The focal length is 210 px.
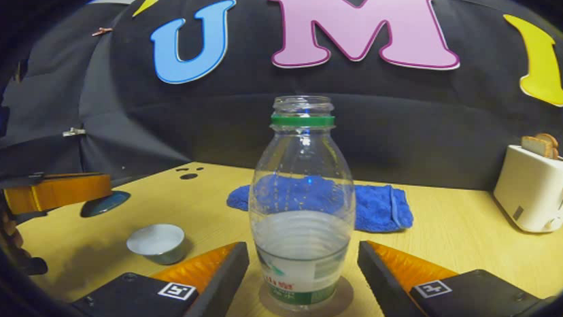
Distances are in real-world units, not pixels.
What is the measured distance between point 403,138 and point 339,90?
0.18 m

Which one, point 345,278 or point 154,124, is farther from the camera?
point 154,124

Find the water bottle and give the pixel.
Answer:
(302, 217)

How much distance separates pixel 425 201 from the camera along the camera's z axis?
34.1 centimetres

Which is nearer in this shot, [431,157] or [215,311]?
[215,311]

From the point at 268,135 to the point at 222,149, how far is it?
17.2 cm

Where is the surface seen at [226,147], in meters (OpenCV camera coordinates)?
(-0.162, -0.037, 0.588)

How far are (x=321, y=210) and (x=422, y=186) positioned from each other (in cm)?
45.0

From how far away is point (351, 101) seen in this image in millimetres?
394

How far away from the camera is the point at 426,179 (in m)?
0.40

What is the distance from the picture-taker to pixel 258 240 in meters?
0.12

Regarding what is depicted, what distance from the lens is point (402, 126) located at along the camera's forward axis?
37.5 centimetres

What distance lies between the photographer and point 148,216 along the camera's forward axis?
342mm

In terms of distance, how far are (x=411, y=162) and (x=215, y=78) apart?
528 mm

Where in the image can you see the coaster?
(333,303)

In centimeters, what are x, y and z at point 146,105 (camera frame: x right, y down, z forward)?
(-40.7, -19.3, 48.3)

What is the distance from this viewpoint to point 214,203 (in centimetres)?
39.1

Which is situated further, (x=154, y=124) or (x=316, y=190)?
(x=154, y=124)

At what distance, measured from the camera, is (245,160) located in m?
0.58
